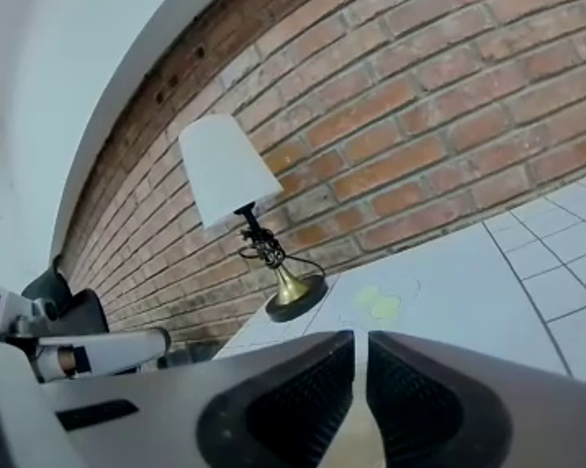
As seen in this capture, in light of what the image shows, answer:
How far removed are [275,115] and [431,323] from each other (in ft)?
1.577

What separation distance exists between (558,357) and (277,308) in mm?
429

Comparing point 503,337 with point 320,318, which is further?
point 320,318

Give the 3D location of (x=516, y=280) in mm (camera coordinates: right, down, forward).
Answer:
(232, 56, 194)

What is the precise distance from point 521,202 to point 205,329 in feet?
3.444

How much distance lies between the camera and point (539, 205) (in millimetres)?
273

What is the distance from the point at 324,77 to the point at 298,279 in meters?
0.399

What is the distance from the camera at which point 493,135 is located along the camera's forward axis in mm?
314

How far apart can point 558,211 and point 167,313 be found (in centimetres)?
127.9

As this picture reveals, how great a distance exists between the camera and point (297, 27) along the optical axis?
0.412 metres

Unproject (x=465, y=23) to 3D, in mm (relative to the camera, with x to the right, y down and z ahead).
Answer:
(275, -364, 268)

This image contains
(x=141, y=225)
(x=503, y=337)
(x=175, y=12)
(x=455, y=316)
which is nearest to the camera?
(x=503, y=337)

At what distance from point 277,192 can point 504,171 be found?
41.5cm

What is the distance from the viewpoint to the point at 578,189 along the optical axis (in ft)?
0.734

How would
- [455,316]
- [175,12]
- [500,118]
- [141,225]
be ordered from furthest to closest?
[141,225]
[175,12]
[500,118]
[455,316]

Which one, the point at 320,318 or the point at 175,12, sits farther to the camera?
the point at 175,12

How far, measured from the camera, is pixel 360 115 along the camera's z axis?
1.370 ft

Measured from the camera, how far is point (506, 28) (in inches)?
9.24

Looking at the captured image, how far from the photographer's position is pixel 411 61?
1.114 ft

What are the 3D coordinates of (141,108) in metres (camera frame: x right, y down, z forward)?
(-0.497, -0.379, 0.708)

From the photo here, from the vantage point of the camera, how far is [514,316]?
162mm

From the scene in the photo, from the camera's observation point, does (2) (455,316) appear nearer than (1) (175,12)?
Yes

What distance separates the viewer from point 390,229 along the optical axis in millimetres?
467
